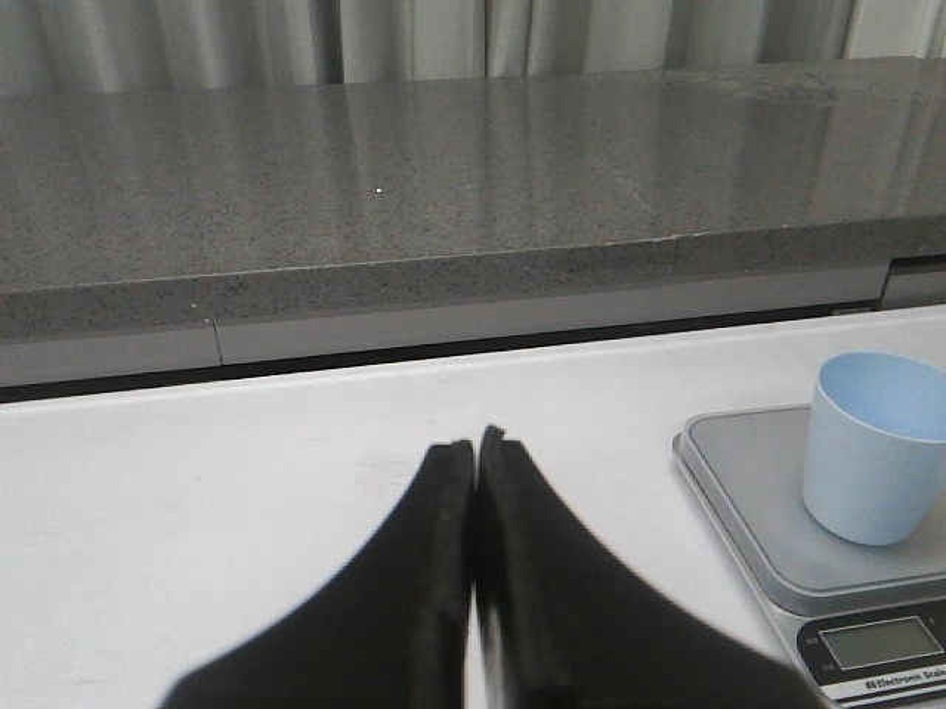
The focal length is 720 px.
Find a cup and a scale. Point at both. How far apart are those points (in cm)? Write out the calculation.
Cup: pixel (875, 464), depth ≈ 36.5 cm
Scale: pixel (855, 612), depth ≈ 37.5 cm
Difference in the image plane ≈ 7.8 cm
Depth difference = 37.5 - 36.5 = 1.0 cm
Straight-line distance = sqrt(difference in the image plane^2 + depth difference^2) = sqrt(7.8^2 + 1.0^2) = 7.9 cm
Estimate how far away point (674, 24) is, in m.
1.157
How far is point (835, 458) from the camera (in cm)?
37.6
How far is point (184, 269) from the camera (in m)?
0.552
